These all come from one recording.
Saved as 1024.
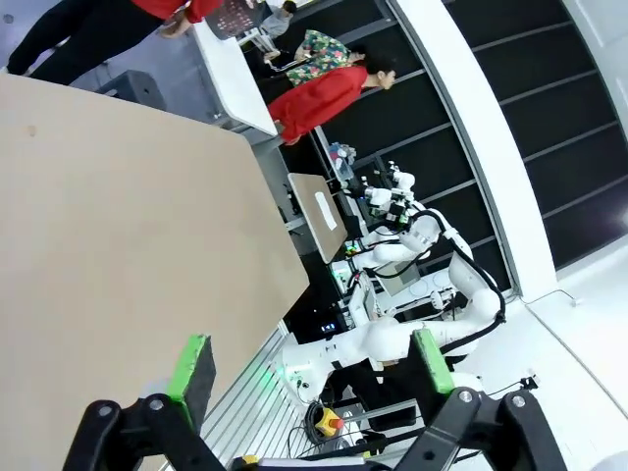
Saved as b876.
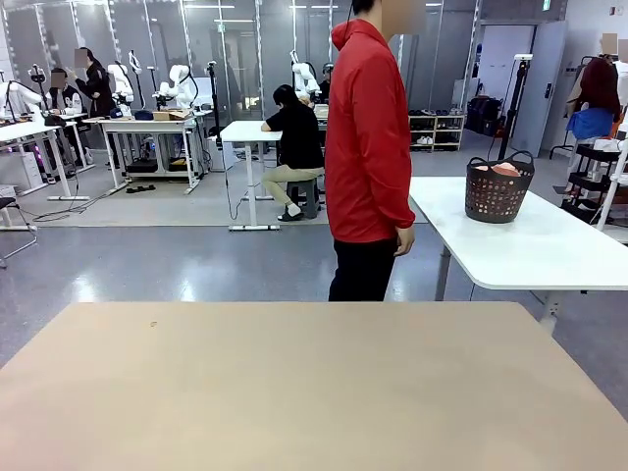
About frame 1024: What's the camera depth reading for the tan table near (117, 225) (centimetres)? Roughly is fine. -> about 50 cm
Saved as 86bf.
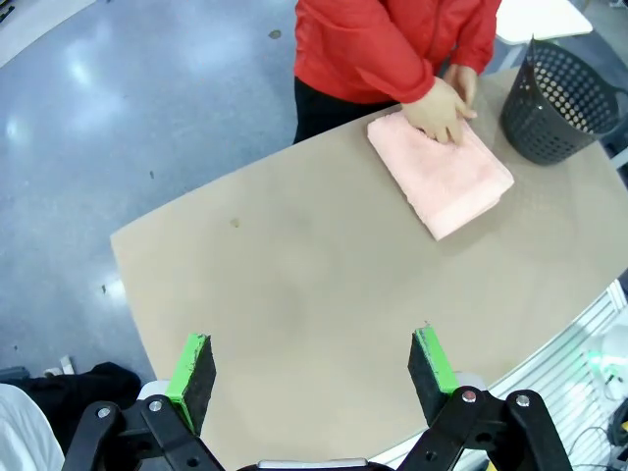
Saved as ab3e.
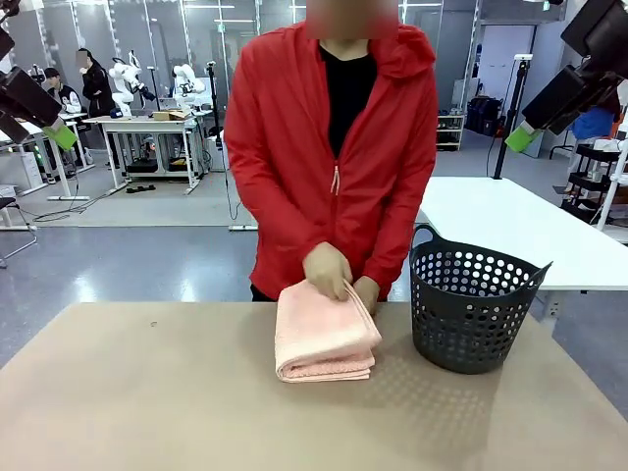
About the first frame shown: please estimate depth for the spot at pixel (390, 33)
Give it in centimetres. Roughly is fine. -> about 431 cm
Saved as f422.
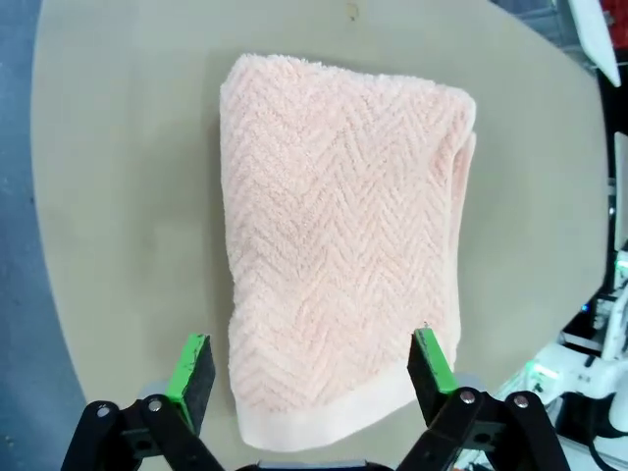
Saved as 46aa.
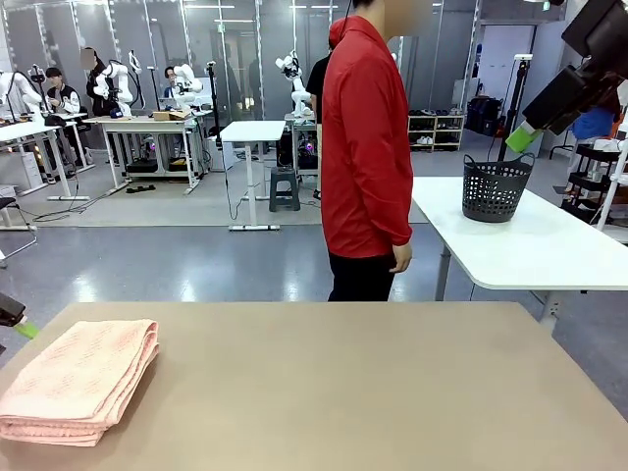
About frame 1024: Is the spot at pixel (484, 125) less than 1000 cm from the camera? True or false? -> true
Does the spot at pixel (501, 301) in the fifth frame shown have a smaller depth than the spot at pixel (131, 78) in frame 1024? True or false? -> true
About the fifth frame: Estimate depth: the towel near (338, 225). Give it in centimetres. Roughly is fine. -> about 22 cm
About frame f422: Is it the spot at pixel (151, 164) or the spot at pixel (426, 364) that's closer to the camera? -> the spot at pixel (426, 364)
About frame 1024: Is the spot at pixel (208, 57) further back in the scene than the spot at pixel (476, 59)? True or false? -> false
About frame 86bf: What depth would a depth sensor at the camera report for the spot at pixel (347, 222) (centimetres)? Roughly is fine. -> about 66 cm
